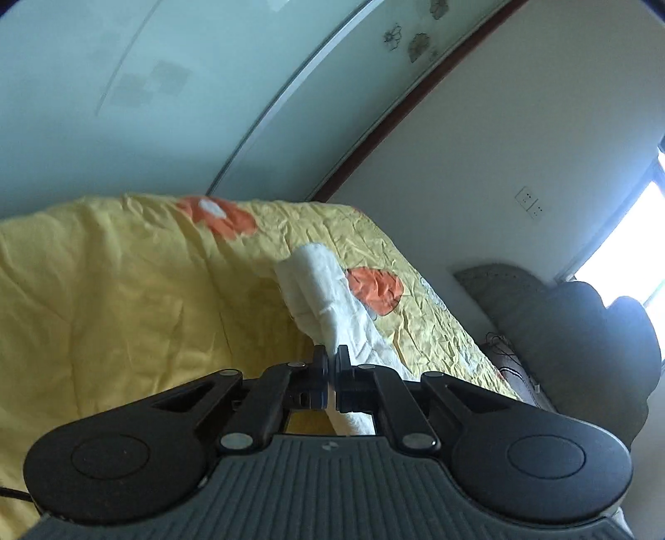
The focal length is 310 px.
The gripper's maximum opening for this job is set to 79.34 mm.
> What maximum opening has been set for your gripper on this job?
79.34 mm
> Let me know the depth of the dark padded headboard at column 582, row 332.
118.9 centimetres.
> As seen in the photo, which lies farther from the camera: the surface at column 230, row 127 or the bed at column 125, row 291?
The surface at column 230, row 127.
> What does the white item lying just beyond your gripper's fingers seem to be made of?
It seems to be made of soft fabric.
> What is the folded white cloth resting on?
The white cloth is lying on the yellow patterned bedding.
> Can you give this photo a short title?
Tilted gripper view of a bedroom
